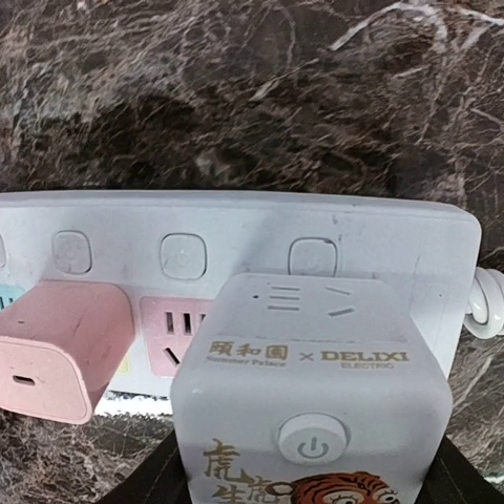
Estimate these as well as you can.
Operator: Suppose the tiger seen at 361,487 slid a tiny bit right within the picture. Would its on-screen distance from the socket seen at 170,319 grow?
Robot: yes
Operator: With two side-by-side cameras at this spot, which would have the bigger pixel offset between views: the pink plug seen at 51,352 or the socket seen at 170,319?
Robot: the pink plug
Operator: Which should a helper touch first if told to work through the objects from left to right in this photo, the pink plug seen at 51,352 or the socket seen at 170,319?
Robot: the pink plug
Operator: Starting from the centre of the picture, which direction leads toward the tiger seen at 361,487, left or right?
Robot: right
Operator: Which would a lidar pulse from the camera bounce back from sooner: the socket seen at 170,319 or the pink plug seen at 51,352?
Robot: the pink plug
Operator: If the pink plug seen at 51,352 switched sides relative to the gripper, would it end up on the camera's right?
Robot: yes
